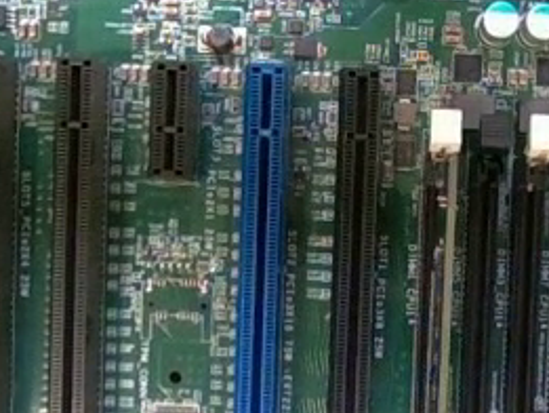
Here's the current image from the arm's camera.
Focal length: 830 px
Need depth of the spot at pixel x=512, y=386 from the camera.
18.0 cm.
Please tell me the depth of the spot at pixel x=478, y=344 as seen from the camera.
18.1 cm.
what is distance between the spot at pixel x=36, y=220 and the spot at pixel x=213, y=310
4.5 cm.
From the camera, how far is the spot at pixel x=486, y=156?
17.6 cm.
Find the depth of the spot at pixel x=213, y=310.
19.0 cm.
